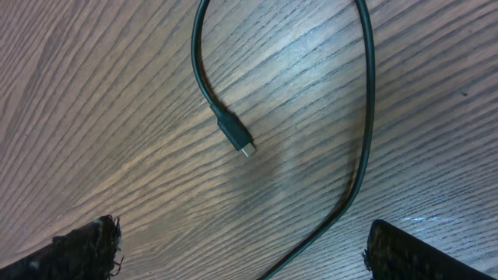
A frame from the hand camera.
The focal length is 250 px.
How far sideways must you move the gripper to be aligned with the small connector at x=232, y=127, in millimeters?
10 mm left.
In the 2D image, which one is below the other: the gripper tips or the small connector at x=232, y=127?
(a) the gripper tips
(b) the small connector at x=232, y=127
a
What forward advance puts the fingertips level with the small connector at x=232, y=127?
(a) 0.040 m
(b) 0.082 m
b
